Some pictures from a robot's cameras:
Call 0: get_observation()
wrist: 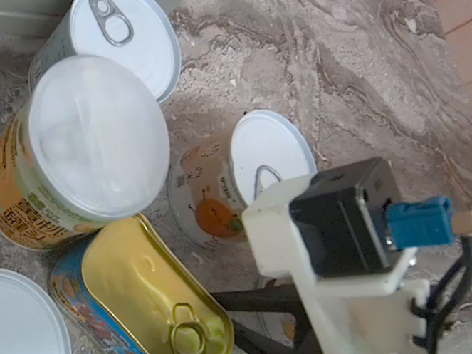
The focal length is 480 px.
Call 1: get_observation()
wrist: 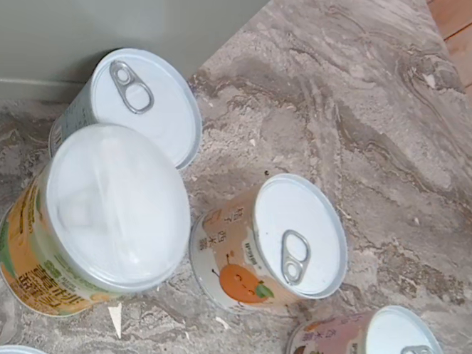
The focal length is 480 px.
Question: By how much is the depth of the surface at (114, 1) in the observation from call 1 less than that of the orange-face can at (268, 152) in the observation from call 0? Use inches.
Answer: 3.5 inches

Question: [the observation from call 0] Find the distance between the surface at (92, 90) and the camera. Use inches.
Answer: 8.7 inches

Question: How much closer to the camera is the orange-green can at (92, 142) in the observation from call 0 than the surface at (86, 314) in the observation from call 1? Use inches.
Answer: 2.4 inches

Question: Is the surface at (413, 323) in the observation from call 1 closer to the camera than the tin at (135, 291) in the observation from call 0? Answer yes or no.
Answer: no

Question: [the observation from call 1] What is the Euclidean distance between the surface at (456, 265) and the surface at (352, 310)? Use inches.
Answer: 6.6 inches

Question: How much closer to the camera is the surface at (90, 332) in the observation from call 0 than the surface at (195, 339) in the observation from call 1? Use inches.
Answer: 1.9 inches

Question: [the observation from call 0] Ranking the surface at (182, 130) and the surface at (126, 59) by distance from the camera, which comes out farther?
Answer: the surface at (182, 130)

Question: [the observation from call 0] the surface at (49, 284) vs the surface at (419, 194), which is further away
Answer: the surface at (419, 194)

